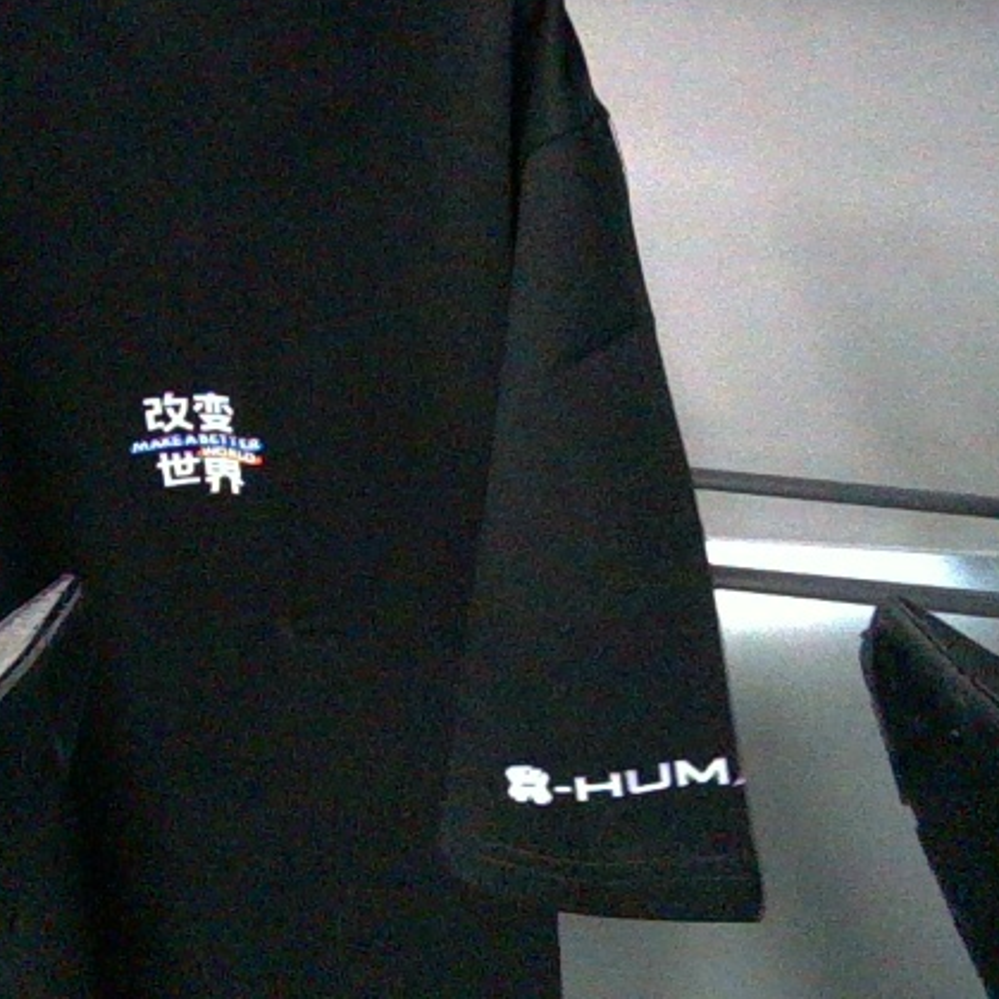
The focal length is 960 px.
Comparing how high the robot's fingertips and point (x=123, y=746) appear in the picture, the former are higher.
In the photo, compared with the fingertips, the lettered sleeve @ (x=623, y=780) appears lower.
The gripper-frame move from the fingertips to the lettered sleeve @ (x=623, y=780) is 0.057 meters to the right, 0.148 meters down and 0.103 meters forward.
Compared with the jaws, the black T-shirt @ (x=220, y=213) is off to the left.
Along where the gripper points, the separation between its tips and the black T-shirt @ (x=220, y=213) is 0.197 meters.
